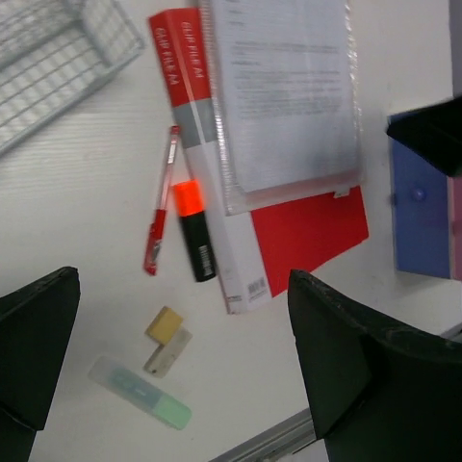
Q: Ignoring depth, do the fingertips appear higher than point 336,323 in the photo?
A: Yes.
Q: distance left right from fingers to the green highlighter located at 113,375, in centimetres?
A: 7.2 centimetres to the left.
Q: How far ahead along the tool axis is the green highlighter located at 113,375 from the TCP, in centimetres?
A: Around 4.0 centimetres.
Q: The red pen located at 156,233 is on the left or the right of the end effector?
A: Left.
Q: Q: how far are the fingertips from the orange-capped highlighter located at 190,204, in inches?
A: Around 9.1 inches.
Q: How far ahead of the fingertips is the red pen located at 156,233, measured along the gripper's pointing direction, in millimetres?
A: Around 154 millimetres.
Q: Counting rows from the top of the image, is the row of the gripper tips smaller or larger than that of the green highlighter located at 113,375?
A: Smaller.
